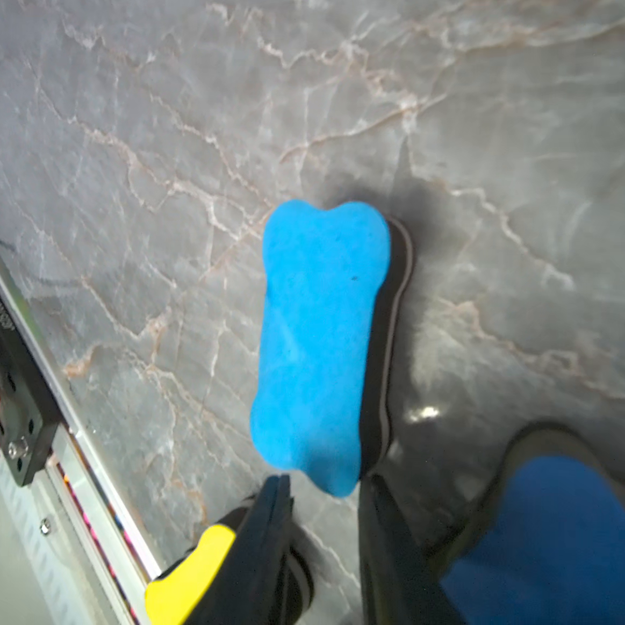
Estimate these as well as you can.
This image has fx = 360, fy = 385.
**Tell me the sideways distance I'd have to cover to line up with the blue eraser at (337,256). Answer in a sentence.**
In the left-right direction, the blue eraser is displaced from the claw by 0.004 metres right.

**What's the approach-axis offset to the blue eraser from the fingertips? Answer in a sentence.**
Depth-wise, along the approach, the blue eraser lies in front of the fingers by 0.021 metres.

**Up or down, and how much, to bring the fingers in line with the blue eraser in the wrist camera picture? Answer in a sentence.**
In the end effector's frame, the blue eraser's up/down displacement from the approach line is 0.056 metres up.

